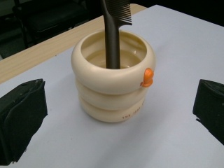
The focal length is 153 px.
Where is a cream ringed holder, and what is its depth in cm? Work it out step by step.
Position in the image: (113, 84)
Endpoints: (75, 76), (153, 76)
Apparent span = 153 - 75 = 78 px
Real span ≈ 8.7 cm
Depth = focal length · real span / apparent span = 153 · 8.7 / 78 = 17.1 cm
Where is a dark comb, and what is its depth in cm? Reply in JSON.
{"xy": [113, 26], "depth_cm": 18.4}
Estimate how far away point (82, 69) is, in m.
0.163
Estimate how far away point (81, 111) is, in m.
0.232
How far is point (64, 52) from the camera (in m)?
0.329
